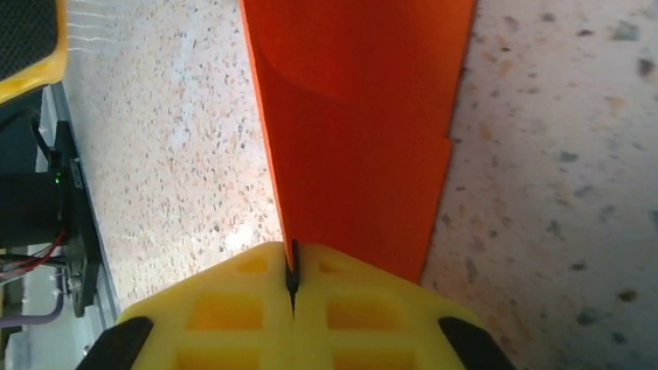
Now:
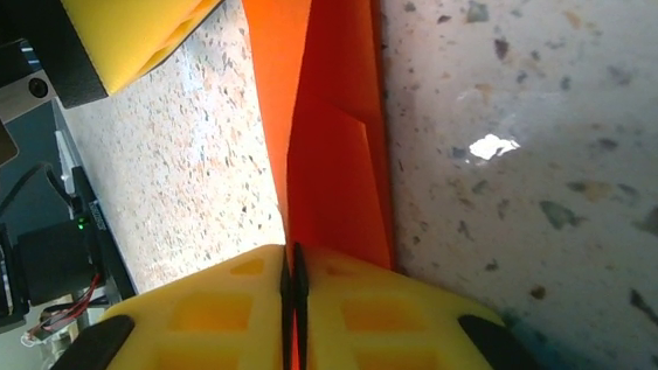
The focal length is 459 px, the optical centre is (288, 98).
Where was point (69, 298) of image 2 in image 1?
[27, 249]
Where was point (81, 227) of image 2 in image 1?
[57, 181]
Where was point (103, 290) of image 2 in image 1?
[64, 248]
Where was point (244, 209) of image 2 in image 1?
hidden
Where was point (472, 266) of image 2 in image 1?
[555, 264]
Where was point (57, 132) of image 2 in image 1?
[47, 85]
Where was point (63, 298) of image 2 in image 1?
[21, 248]
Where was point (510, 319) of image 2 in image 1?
[586, 318]
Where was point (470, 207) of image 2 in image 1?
[568, 208]
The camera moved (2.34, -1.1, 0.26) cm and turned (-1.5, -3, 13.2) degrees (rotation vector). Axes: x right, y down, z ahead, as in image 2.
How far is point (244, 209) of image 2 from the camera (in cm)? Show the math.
Same point in image 1: hidden, so can't triangulate
Depth by eye ≈ 13.5 cm
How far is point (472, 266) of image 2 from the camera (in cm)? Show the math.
Same point in image 1: (555, 264)
Lens distortion: small
Corrected for the turn = (555, 264) rotated by (1.5, 3, -13.2) degrees = (617, 186)
Shift in x = 617 - 472 = 145 px
Pixels from centre = 617 - 288 = 329 px
Depth = (focal length · move right - pixels from centre · move ahead) / shift = (459 · 2.34 - 329 · 0.26) / 145 = (1074.06 - 85.54) / 145 = 988.52 / 145 = 6.8 cm
